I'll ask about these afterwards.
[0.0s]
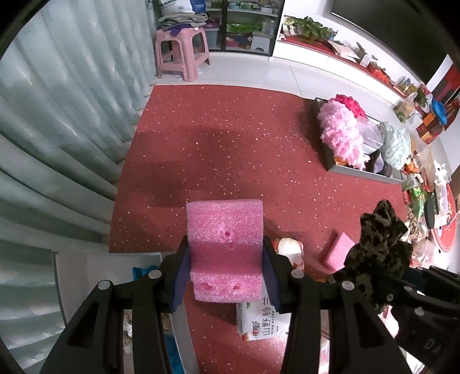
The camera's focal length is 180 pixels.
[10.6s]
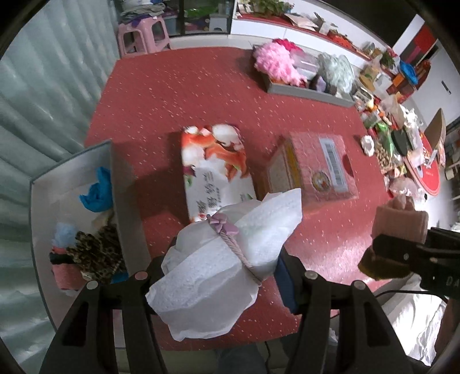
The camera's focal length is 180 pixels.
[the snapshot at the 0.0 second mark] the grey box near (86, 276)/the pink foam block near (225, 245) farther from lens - The grey box.
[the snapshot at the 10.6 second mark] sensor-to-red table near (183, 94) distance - 0.34 m.
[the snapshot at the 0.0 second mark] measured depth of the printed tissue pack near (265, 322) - 0.19 m.
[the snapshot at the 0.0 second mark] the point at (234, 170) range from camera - 0.33 m.
